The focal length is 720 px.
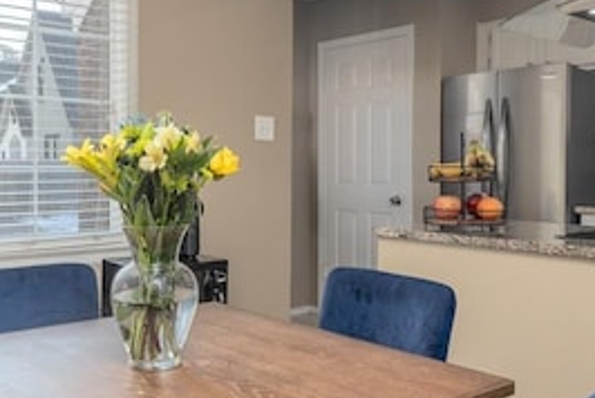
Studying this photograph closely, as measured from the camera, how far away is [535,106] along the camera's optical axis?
175 inches

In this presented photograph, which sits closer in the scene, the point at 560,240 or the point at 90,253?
the point at 560,240

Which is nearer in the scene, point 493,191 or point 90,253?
point 90,253

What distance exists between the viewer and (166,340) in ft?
5.01

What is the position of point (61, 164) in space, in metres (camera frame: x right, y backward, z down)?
(-1.05, -3.16, -0.15)

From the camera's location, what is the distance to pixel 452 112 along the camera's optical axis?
4941 mm

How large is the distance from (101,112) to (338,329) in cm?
173

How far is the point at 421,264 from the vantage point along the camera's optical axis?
2844mm

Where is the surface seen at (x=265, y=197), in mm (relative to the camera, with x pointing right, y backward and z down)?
(-183, -3886, -2)

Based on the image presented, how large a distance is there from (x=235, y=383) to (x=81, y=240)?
76.6 inches

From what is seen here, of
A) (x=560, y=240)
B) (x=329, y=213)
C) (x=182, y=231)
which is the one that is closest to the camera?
(x=182, y=231)

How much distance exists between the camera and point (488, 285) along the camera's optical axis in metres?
2.63

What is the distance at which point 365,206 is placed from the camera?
5433 millimetres

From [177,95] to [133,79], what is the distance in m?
0.25

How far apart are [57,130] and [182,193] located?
1.89 m

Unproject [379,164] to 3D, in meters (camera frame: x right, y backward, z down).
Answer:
(0.58, -5.33, -0.25)

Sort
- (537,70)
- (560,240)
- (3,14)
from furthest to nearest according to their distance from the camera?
(537,70), (3,14), (560,240)

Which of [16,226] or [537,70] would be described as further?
[537,70]

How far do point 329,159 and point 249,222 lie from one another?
2041 mm

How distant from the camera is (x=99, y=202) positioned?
3288mm

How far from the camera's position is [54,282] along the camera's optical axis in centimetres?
222

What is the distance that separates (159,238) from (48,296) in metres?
0.93

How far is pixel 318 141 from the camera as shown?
19.1 ft
